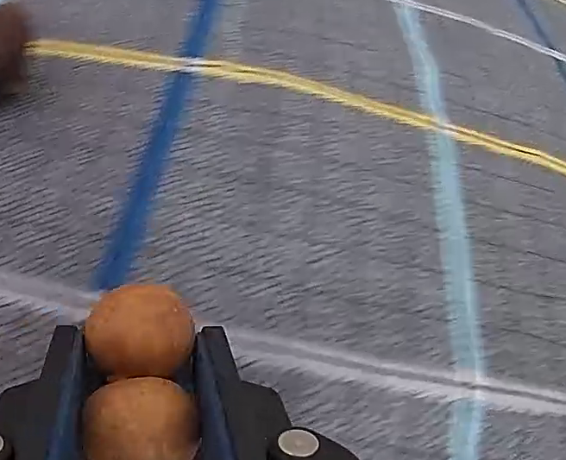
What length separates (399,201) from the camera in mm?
176

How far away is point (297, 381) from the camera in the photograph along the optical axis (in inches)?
5.11

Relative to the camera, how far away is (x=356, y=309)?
0.146m

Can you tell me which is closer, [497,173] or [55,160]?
[55,160]

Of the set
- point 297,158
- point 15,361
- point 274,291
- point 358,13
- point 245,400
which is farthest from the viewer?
point 358,13

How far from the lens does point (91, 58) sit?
0.625ft

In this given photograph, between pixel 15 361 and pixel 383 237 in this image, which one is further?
pixel 383 237

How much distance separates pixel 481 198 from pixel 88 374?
0.146 meters

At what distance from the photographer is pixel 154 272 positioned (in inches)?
5.49

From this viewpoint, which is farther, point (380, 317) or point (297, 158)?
point (297, 158)

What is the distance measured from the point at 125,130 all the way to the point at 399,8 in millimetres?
176

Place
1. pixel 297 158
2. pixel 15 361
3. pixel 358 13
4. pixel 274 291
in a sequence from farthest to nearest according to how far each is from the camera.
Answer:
pixel 358 13
pixel 297 158
pixel 274 291
pixel 15 361

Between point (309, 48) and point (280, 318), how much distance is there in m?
0.130

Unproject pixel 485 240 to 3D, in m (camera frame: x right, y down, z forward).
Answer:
(0.070, 0.004, 0.173)

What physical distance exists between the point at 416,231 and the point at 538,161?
0.084 metres

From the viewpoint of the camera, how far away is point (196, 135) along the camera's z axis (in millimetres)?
174

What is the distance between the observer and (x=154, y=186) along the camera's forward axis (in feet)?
0.516

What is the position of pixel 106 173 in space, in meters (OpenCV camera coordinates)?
(-0.054, -0.017, 0.157)

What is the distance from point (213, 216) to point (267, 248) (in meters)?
0.019

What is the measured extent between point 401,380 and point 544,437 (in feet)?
0.167

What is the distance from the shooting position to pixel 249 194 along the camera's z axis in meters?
0.163

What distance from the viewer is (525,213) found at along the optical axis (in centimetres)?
18.7

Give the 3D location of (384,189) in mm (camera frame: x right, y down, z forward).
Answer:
(35, -13, 177)
